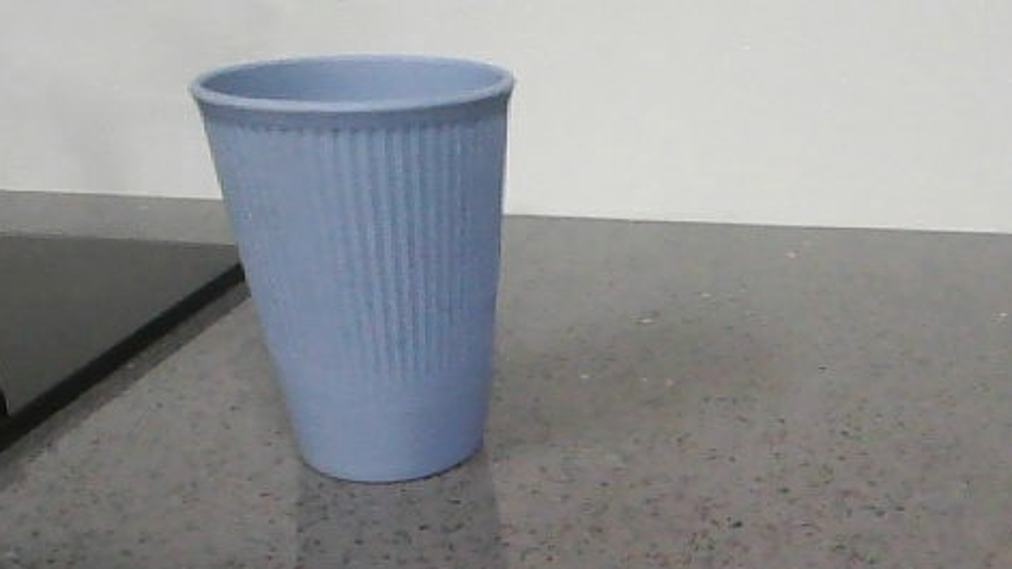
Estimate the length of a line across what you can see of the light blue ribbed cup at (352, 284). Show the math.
Real size: about 12.3 cm
Edges: (352, 56), (352, 477)
Size in the image = 477 - 56 = 421 px
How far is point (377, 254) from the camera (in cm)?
26.2
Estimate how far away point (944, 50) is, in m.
0.504
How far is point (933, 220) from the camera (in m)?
0.540
